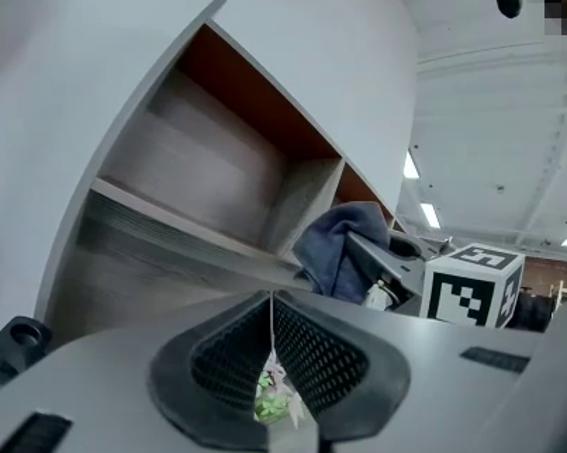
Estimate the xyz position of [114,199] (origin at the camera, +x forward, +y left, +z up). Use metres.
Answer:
(0.161, 0.154, 0.019)

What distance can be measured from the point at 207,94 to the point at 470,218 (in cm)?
486.2

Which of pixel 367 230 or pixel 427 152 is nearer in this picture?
pixel 367 230

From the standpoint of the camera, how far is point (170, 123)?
11.06 inches

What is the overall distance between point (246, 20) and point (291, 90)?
18.2cm

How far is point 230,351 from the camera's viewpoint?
0.266 feet

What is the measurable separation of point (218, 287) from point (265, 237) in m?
0.133

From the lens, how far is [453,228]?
13.495 feet

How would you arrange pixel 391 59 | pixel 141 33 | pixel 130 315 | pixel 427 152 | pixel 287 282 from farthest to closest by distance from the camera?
pixel 427 152, pixel 391 59, pixel 287 282, pixel 130 315, pixel 141 33

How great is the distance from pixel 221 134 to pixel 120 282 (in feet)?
0.982

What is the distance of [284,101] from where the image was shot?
10.47 inches

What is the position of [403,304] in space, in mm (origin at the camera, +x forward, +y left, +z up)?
(197, -117, -80)

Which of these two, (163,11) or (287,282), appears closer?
(163,11)

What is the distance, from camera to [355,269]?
275 mm

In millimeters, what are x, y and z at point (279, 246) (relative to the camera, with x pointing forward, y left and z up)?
(394, 8, -38)

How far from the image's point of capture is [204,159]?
333 millimetres

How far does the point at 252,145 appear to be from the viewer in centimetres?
38.5

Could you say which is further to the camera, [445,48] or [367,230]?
[445,48]

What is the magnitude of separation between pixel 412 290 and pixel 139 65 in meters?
0.455

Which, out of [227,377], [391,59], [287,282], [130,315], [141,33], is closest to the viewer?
[227,377]

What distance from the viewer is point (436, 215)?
150.18 inches

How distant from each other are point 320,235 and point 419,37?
1.977m

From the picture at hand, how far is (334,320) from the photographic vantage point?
83mm
